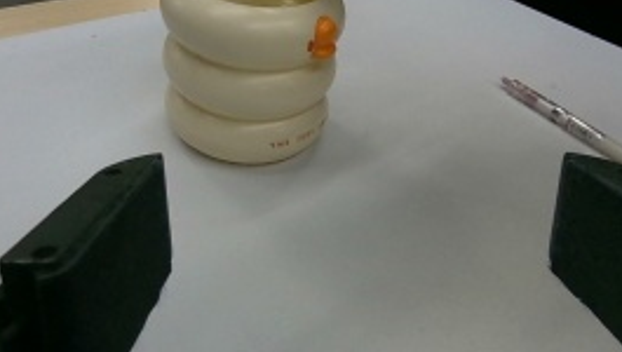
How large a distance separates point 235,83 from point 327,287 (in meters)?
0.114

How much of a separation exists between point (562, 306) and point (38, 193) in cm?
27.7

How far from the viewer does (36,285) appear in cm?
6.3

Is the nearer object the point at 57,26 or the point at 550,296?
the point at 550,296

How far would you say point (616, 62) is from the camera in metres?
0.495

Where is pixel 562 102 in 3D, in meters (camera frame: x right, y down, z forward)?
(0.212, -0.062, 0.422)

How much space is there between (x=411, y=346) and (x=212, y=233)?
0.112 m

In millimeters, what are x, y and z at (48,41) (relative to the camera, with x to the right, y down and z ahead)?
(-202, -104, 388)

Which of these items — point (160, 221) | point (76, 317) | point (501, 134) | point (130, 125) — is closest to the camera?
point (76, 317)

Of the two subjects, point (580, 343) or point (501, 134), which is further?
point (501, 134)

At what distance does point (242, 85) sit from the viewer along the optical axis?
0.879 feet

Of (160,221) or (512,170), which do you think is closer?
(160,221)

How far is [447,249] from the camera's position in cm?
27.9

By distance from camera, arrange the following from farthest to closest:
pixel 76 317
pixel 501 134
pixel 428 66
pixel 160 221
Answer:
1. pixel 428 66
2. pixel 501 134
3. pixel 160 221
4. pixel 76 317

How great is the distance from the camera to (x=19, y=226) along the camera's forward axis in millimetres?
253

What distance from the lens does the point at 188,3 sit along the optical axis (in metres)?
0.252

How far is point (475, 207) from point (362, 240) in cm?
8.0

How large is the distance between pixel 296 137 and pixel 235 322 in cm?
11.5

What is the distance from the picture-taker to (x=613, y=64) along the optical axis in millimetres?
492

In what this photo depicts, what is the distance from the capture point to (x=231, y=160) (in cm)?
30.2

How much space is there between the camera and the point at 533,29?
532mm

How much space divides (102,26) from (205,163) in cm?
19.4

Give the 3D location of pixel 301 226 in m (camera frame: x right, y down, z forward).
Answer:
(-0.005, 0.027, 0.279)
